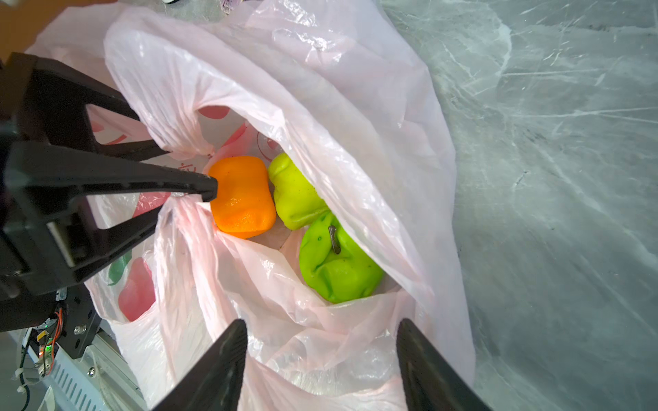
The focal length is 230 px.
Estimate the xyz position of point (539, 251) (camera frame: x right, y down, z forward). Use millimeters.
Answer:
(163, 36, 171)

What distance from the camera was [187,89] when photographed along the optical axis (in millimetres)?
112

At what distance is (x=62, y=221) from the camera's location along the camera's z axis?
0.097 m

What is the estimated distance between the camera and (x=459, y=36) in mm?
230

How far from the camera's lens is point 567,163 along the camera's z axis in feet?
0.584

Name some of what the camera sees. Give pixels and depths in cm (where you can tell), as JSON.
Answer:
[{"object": "orange", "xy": [242, 199], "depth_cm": 17.9}, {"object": "open bag", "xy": [320, 89]}, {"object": "table", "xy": [552, 178], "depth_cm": 17.9}, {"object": "green fruit", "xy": [338, 271], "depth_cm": 15.0}, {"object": "pear", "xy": [295, 199], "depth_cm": 18.0}]

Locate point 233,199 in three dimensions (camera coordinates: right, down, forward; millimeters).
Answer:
(-68, 0, 178)

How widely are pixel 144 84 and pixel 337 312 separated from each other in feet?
0.522

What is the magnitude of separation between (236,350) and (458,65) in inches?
10.90

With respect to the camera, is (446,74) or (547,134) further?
(446,74)

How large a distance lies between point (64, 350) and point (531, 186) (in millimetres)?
564

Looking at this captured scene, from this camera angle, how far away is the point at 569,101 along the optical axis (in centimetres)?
18.7

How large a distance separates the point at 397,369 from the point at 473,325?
0.282 ft

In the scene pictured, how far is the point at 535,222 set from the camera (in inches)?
6.93

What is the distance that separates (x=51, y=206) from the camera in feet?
0.296

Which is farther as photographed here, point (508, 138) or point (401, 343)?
point (508, 138)

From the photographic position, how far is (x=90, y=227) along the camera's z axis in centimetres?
11.0

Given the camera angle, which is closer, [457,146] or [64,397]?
[457,146]
